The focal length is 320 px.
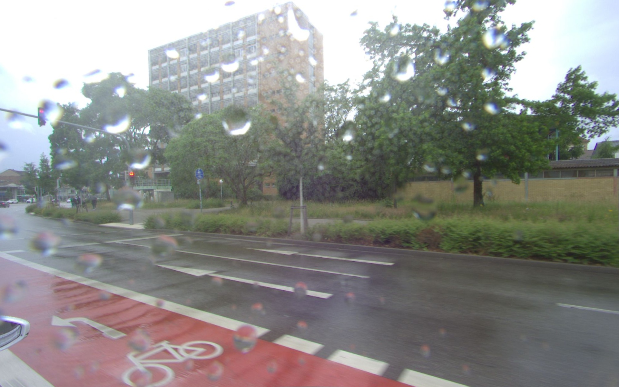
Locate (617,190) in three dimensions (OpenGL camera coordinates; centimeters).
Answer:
(2157, 61, -2218)

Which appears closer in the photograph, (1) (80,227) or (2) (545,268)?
(2) (545,268)

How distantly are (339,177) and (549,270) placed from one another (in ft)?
64.8

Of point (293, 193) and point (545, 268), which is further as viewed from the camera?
point (293, 193)

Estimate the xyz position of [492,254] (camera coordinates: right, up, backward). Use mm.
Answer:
(4592, -1331, -7958)

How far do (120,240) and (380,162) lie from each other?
41.1 ft

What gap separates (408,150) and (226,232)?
350 inches

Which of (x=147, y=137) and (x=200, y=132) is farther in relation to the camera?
(x=147, y=137)

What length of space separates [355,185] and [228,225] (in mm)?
17845

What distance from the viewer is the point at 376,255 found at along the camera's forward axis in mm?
8964

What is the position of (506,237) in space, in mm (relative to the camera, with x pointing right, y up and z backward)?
(4877, -914, -7870)

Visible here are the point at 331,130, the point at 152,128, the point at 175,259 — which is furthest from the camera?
the point at 152,128

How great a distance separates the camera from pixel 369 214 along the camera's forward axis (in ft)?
56.1

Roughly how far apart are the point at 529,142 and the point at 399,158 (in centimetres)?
649

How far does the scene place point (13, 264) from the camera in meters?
7.55

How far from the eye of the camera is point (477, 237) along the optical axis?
27.1ft

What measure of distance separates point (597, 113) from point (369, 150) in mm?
9839

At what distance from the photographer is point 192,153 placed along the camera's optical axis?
77.0ft

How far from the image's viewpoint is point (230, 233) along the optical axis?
13185 mm

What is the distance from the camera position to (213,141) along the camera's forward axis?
22806mm

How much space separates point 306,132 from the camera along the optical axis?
38.3ft

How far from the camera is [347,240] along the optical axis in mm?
10330

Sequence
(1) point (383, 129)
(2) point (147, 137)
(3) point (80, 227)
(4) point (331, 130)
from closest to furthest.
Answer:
(4) point (331, 130)
(1) point (383, 129)
(3) point (80, 227)
(2) point (147, 137)
